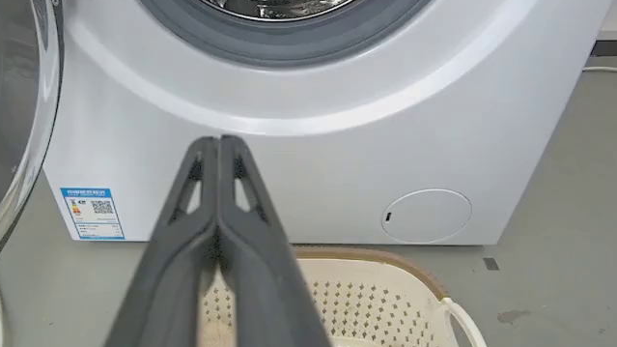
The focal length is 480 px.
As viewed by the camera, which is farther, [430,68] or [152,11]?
[430,68]

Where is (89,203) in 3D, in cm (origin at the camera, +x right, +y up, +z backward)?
(-29.4, -4.3, -60.5)

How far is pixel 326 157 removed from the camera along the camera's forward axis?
57.1cm

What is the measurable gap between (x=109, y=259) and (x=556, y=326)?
0.60 m

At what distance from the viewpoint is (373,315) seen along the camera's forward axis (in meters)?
0.57

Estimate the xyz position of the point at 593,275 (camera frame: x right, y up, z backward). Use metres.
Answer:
(0.386, -0.138, -0.725)

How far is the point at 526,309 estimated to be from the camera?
0.68 meters

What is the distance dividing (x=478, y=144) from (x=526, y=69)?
0.338 ft

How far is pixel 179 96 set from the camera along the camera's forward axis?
1.683ft

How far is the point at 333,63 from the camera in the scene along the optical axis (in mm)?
505

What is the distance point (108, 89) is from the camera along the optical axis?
0.48 meters

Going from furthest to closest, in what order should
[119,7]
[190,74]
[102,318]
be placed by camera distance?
1. [102,318]
2. [190,74]
3. [119,7]

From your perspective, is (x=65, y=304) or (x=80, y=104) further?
(x=65, y=304)

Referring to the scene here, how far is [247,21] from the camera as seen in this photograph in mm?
494

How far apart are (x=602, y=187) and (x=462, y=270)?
31.8 centimetres

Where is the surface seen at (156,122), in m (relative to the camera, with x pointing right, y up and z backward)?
(-0.172, 0.056, -0.515)

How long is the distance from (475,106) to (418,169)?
0.10m

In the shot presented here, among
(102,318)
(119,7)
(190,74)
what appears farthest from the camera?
(102,318)

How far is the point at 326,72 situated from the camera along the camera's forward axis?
0.51m

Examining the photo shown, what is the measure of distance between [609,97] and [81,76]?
102.3cm

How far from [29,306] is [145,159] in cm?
27.8

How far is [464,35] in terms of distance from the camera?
489 millimetres
